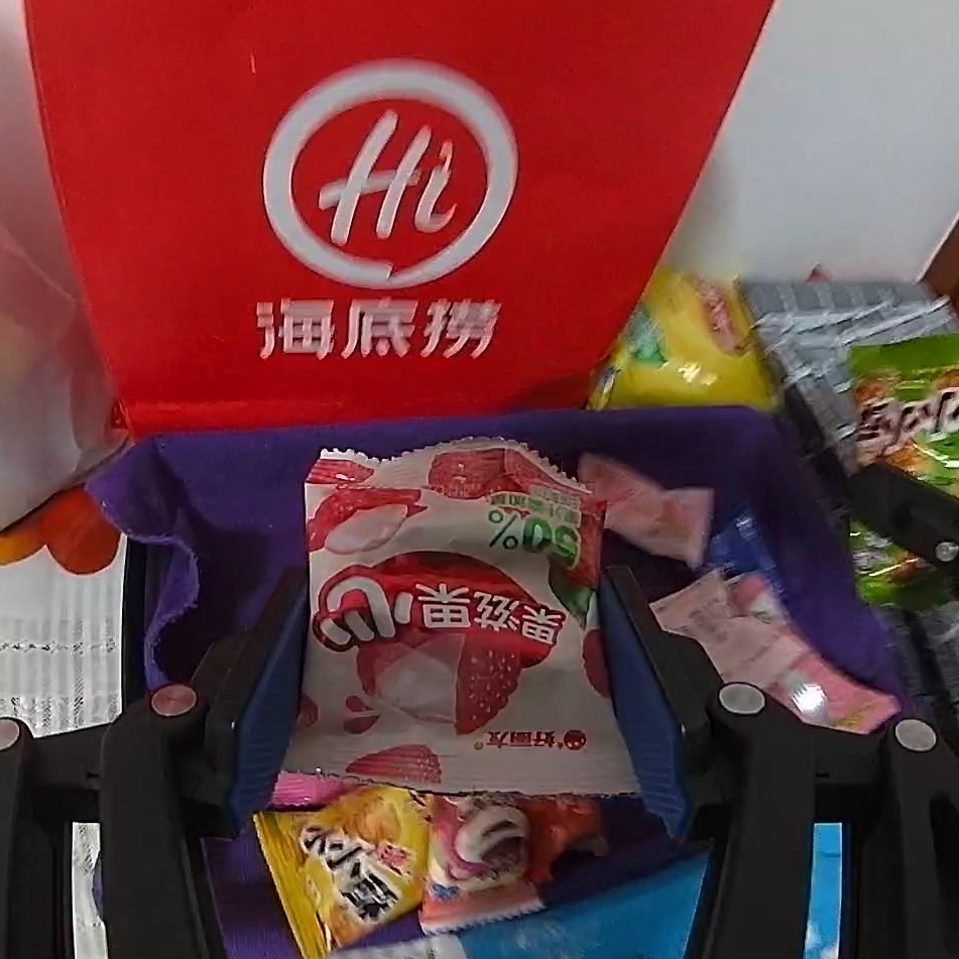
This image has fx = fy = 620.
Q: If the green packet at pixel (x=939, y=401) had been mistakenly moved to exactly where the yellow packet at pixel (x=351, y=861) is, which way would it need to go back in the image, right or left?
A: Right
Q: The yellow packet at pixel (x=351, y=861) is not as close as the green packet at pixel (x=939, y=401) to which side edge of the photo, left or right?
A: Right
